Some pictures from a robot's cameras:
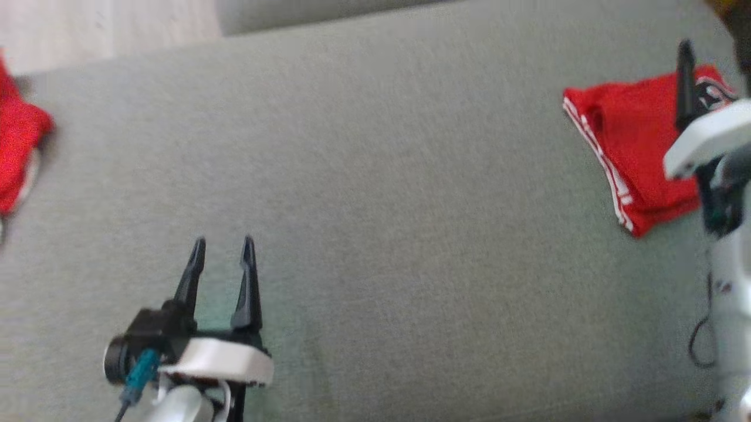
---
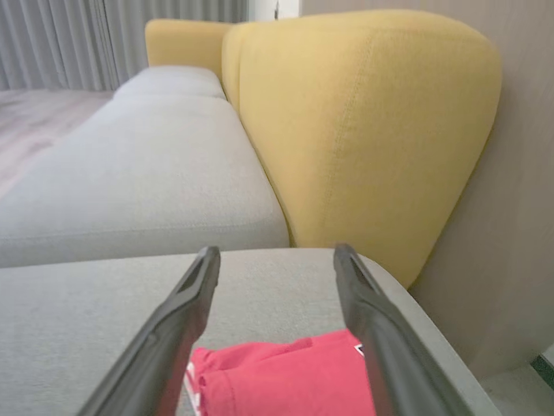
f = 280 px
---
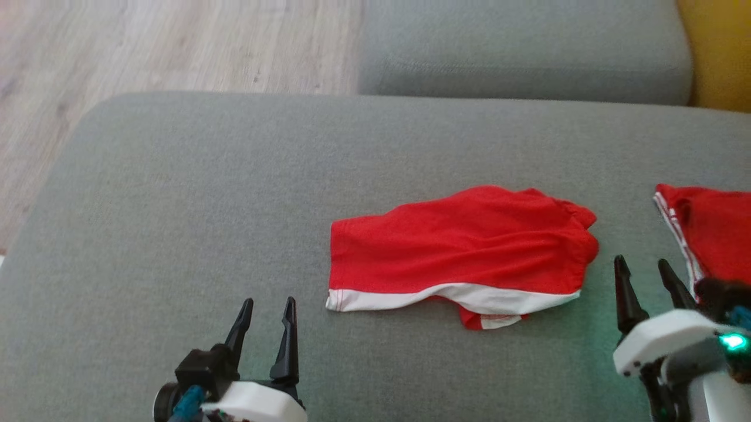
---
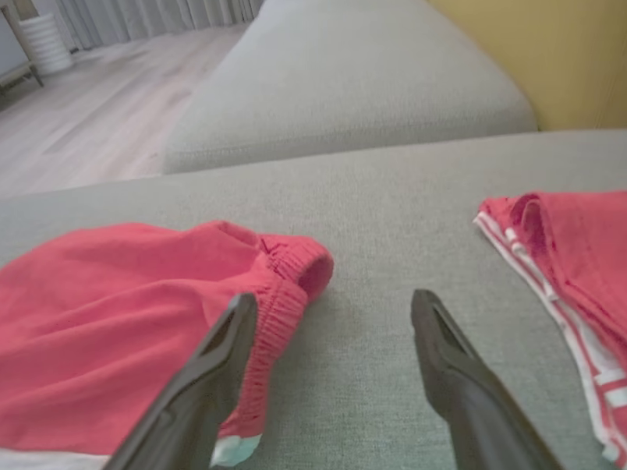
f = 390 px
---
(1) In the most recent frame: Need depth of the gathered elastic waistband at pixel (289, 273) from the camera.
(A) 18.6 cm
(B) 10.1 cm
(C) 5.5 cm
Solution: (A) 18.6 cm
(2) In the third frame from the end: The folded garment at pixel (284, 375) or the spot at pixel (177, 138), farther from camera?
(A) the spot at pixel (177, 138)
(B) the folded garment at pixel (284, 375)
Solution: (A) the spot at pixel (177, 138)
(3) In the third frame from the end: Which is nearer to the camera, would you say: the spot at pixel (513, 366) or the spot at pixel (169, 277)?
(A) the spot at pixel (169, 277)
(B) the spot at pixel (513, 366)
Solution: (A) the spot at pixel (169, 277)
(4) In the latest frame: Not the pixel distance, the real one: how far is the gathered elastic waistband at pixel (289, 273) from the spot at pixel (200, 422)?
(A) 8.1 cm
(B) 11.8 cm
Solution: (B) 11.8 cm
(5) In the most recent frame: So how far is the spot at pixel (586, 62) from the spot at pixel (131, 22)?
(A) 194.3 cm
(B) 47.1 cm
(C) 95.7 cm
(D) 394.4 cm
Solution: (D) 394.4 cm
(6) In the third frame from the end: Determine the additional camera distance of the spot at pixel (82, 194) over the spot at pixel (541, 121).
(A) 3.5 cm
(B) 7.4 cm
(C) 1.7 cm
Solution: (B) 7.4 cm
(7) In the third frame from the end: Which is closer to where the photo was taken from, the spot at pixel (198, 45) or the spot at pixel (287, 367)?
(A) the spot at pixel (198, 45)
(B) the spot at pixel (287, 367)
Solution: (B) the spot at pixel (287, 367)
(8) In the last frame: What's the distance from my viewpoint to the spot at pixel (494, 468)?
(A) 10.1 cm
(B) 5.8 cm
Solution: (B) 5.8 cm
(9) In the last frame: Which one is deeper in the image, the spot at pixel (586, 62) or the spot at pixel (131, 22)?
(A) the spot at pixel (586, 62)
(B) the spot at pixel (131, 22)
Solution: (B) the spot at pixel (131, 22)
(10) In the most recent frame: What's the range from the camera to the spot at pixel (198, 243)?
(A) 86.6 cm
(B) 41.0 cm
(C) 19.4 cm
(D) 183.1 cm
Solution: (C) 19.4 cm
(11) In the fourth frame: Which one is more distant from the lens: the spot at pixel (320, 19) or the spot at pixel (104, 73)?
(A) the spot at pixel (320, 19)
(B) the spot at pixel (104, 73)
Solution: (B) the spot at pixel (104, 73)
